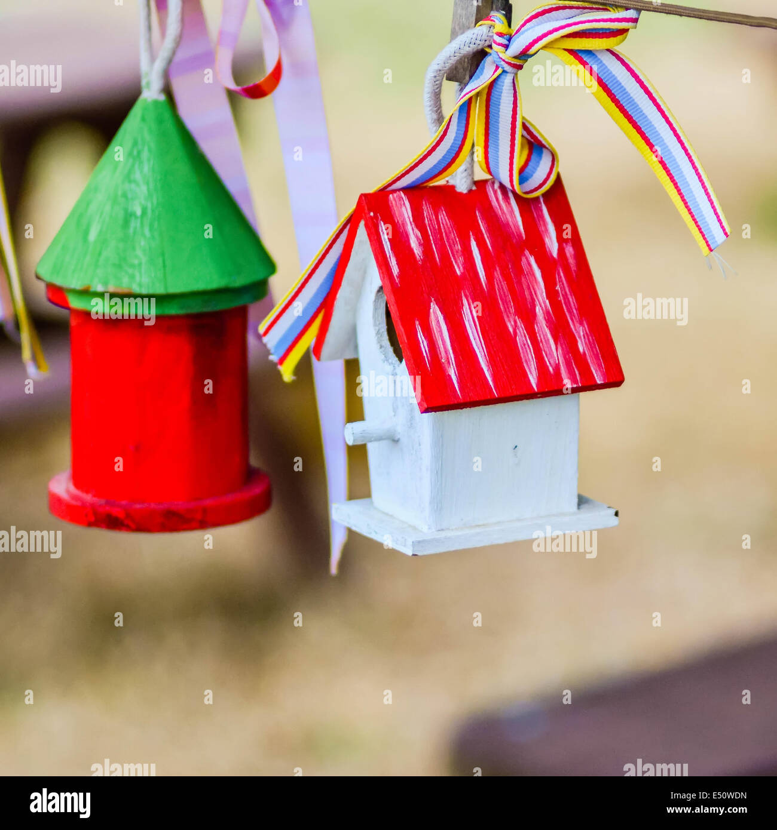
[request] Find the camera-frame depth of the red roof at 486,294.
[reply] 50.6 centimetres
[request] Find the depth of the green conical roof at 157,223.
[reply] 52.4 centimetres
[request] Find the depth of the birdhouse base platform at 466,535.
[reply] 50.4 centimetres
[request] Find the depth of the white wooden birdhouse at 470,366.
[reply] 49.6 centimetres
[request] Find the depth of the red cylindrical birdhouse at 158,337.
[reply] 53.3 centimetres
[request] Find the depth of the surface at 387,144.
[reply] 67.4 centimetres
